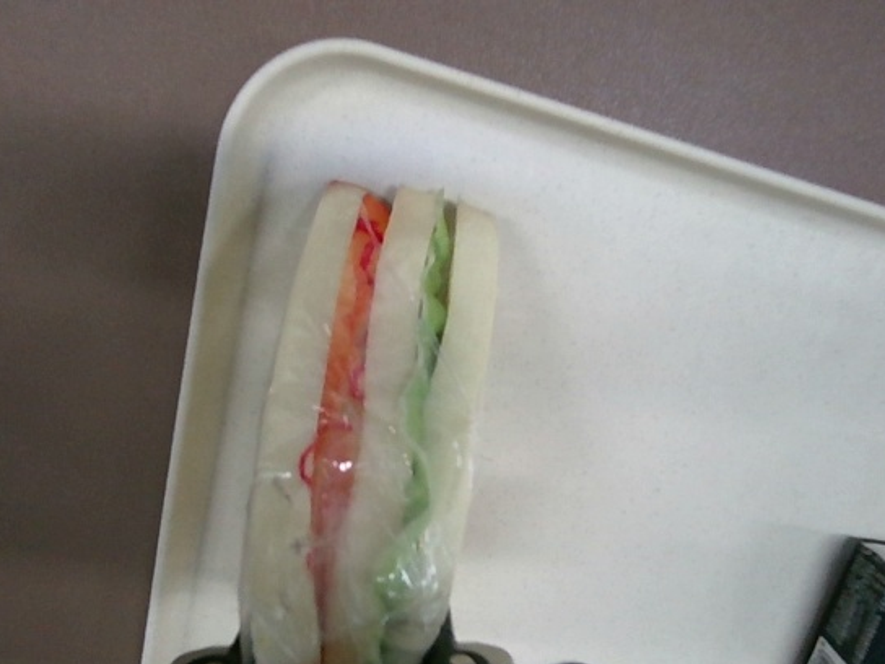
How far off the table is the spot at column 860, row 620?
around 2.0 centimetres
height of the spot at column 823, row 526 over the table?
around 0.0 centimetres
